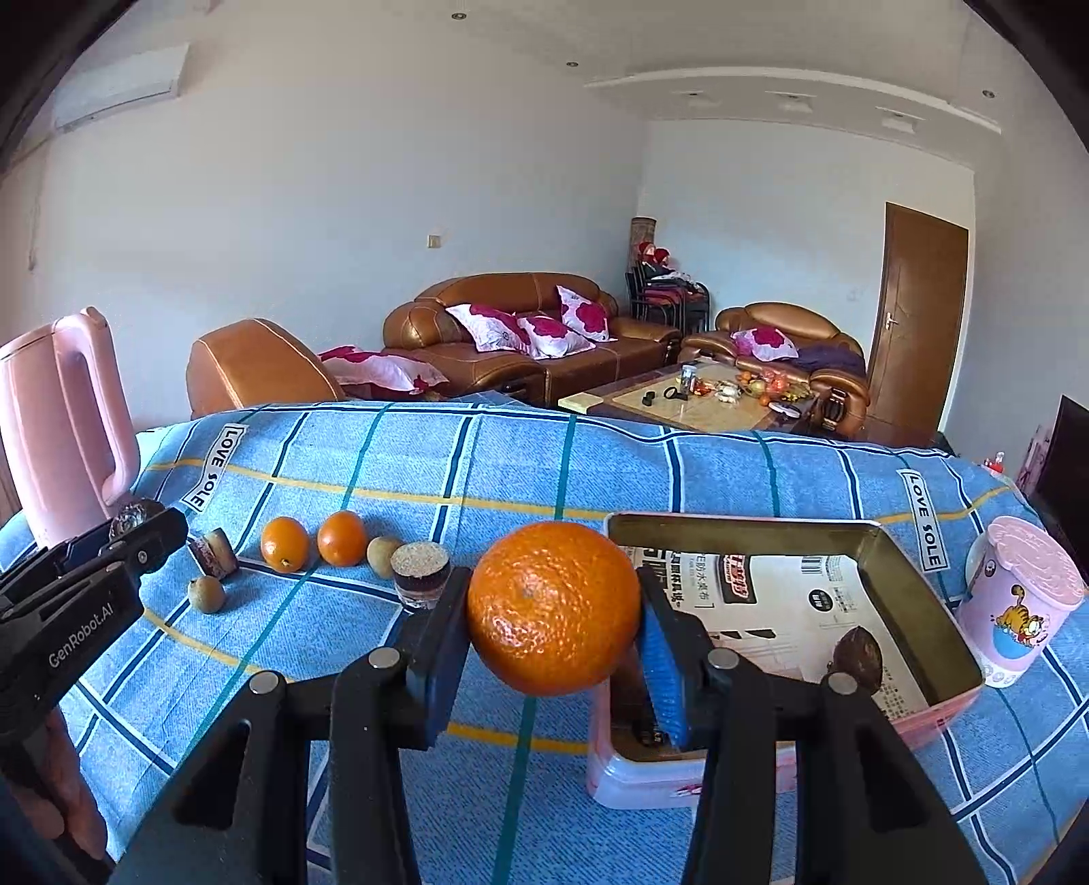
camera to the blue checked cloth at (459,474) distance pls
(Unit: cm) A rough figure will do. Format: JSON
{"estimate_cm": 29}
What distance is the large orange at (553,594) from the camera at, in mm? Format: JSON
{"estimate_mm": 93}
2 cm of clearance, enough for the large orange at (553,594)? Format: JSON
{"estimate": false}
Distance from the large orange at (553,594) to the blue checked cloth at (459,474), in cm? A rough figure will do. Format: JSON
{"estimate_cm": 21}
